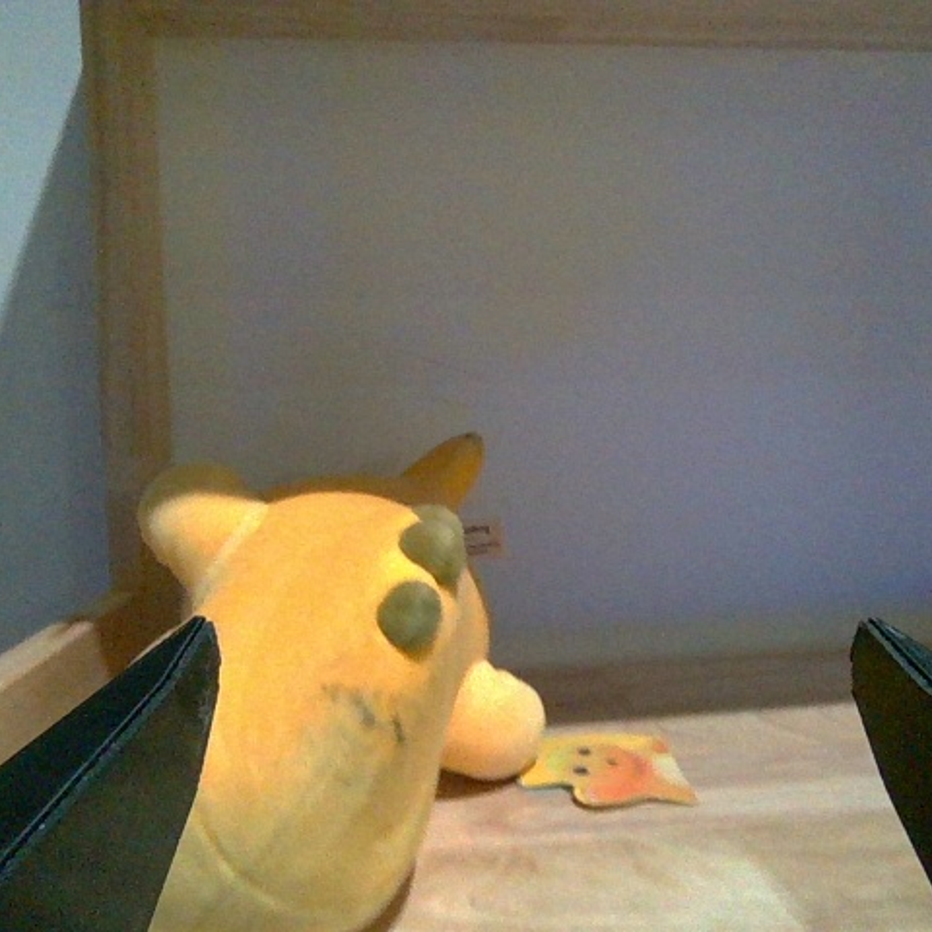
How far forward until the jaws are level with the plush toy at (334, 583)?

Around 4.6 in to go.

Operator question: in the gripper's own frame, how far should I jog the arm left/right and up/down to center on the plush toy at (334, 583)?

The gripper should go 1.9 in to the left and 3.2 in down.

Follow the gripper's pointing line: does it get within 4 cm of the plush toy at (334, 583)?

No

